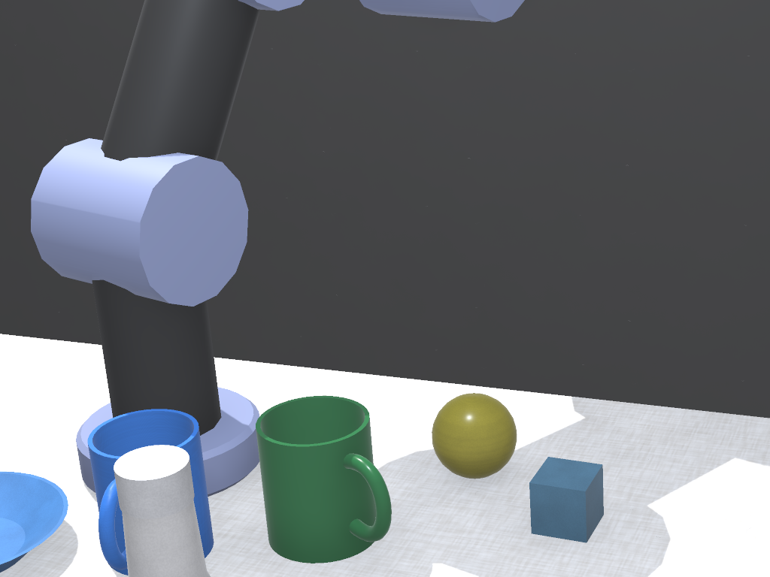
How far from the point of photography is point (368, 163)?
128.3cm

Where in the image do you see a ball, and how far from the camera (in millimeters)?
(474, 436), 990 millimeters

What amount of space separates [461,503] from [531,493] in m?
0.070

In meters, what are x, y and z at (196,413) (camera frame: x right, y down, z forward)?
(-0.134, 0.089, 1.032)

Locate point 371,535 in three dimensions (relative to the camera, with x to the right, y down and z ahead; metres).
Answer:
(-0.008, 0.155, 0.910)

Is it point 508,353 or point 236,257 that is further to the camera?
point 508,353

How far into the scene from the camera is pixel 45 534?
3.131 ft

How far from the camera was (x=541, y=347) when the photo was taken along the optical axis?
1282 mm

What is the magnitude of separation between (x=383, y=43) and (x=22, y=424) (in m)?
0.437

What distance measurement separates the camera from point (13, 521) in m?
1.005

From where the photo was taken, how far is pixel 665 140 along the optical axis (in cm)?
117.0

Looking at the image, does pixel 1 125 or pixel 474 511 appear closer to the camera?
pixel 474 511

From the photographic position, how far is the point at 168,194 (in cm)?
95.1

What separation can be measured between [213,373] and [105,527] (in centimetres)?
19.4

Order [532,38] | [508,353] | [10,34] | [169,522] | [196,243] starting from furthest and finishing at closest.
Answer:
[10,34] > [508,353] > [532,38] > [196,243] > [169,522]

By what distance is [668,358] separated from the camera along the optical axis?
1.238 metres

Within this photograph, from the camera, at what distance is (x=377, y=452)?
107.1 cm

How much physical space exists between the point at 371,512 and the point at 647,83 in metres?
0.436
